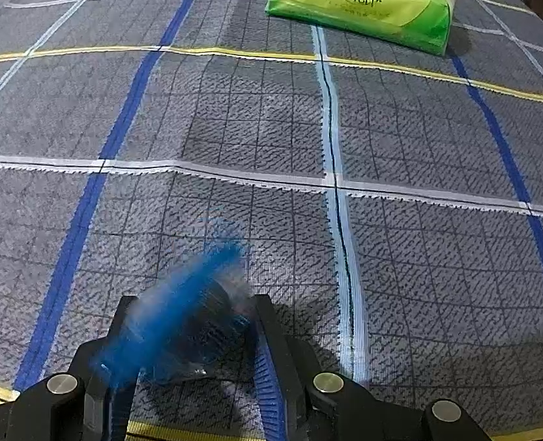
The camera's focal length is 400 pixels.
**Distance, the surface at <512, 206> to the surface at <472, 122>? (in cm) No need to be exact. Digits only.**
6

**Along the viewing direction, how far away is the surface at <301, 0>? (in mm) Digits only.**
253

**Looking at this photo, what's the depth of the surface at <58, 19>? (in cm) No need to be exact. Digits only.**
27

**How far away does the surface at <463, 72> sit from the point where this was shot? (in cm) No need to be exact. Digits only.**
25

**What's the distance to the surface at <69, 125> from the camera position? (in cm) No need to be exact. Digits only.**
19

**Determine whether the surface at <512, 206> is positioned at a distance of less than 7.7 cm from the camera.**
No

